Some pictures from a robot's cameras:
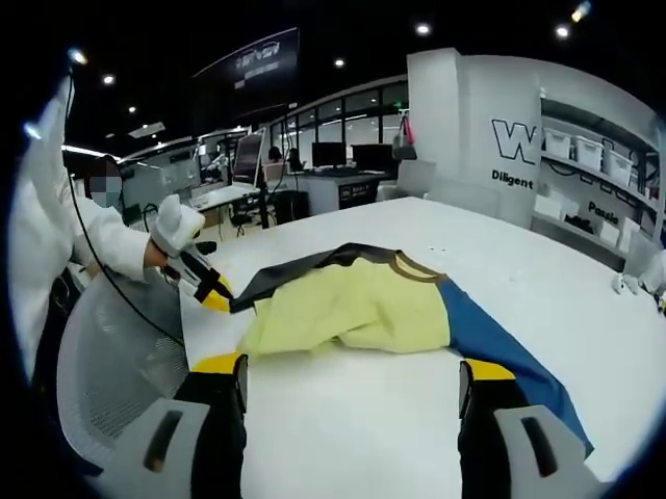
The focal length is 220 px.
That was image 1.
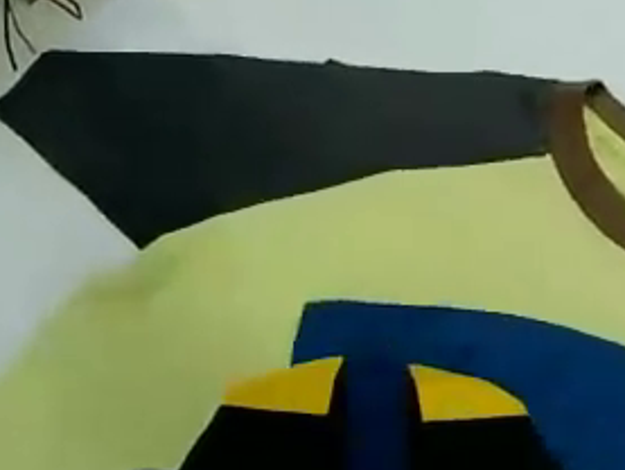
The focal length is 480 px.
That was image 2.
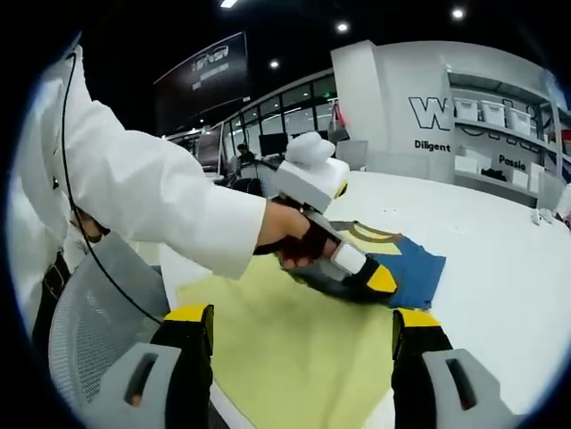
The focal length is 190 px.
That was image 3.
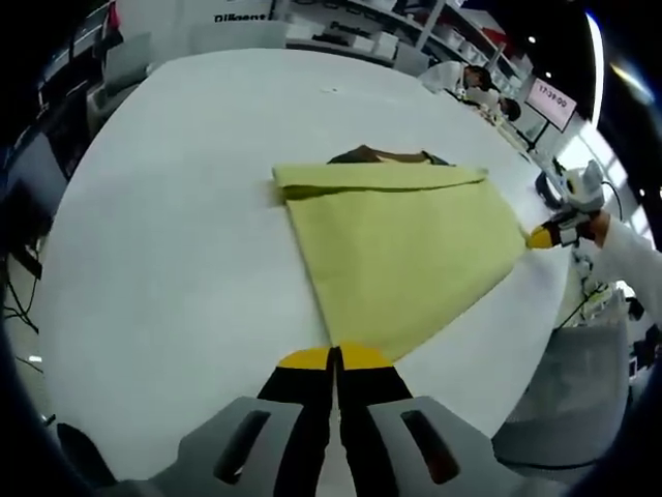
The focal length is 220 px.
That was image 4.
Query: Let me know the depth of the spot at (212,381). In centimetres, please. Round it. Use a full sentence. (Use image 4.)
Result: The spot at (212,381) lies at roughly 10 cm from the camera.
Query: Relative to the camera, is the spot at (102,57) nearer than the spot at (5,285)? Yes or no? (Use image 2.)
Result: No
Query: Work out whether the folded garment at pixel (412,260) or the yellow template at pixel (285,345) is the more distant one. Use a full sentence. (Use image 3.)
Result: Of the folded garment at pixel (412,260) and the yellow template at pixel (285,345), the more distant from the viewpoint is the folded garment.
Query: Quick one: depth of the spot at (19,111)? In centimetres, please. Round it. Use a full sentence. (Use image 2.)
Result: The camera is separated from the spot at (19,111) by 35 cm.
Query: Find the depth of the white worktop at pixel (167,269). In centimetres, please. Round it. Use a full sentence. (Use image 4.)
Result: By my estimate, the white worktop at pixel (167,269) is 13 cm from the camera.
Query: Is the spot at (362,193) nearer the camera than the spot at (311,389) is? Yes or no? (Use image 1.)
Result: No
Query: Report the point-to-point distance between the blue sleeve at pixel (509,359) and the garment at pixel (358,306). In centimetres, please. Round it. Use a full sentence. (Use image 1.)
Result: The Euclidean distance from the blue sleeve at pixel (509,359) to the garment at pixel (358,306) measures 24 cm.
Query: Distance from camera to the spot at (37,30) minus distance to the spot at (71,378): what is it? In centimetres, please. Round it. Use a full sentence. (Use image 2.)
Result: The spot at (37,30) is more remote from the camera than the spot at (71,378) by 210 cm.
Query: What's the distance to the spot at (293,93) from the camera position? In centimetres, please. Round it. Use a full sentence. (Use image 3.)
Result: The camera is separated from the spot at (293,93) by 354 cm.
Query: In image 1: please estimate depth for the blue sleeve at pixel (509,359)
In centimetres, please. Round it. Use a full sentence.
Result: The camera depth at the blue sleeve at pixel (509,359) is 22 cm.
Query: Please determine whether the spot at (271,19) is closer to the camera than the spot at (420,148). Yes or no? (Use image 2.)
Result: No
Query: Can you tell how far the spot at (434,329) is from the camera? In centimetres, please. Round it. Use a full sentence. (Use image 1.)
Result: The depth of the spot at (434,329) is 29 cm.
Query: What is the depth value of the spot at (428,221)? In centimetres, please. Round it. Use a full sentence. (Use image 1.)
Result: The camera's distance to the spot at (428,221) comes out to 78 cm.
